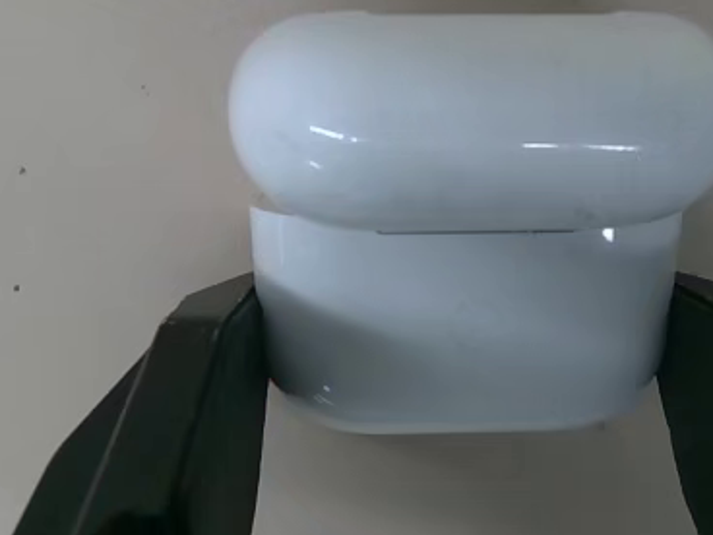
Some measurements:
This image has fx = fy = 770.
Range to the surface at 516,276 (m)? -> Approx. 0.081 m.
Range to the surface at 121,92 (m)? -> Approx. 0.095 m.
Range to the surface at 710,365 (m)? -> Approx. 0.081 m.
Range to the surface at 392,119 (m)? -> Approx. 0.071 m.
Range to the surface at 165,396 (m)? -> Approx. 0.069 m.
